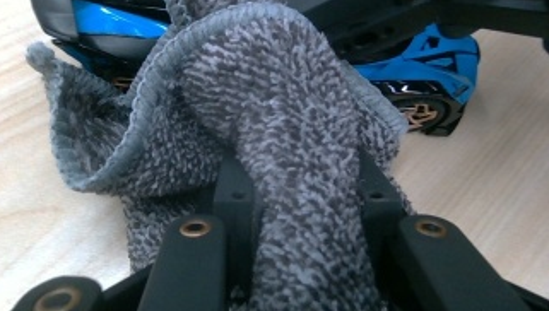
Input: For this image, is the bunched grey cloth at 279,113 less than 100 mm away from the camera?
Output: yes
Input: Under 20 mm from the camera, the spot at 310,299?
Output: no
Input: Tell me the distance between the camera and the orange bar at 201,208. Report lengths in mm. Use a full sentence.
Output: I can't answer that: there isn't an orange bar in the photo.
